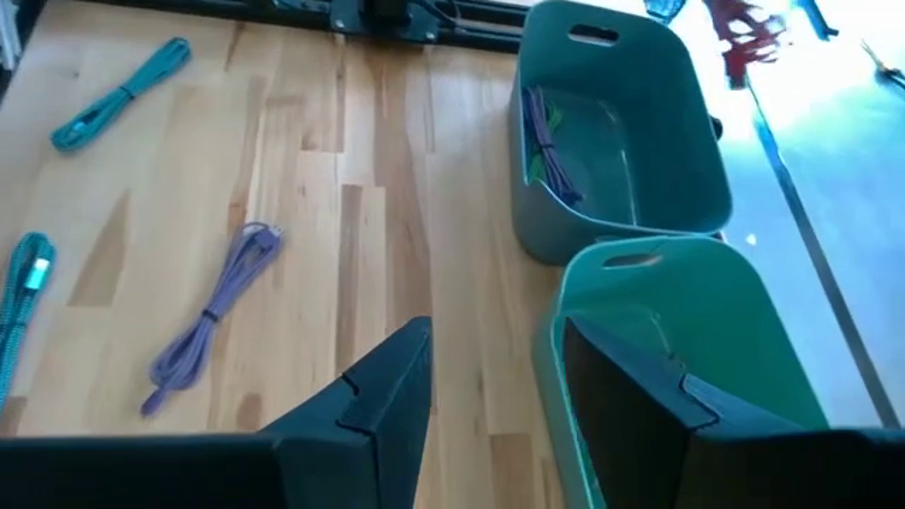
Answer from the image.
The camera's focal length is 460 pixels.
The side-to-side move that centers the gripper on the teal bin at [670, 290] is 19.4 cm to the right.
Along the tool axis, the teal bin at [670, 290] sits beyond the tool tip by 31.2 cm.
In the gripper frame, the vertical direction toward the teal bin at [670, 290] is down.
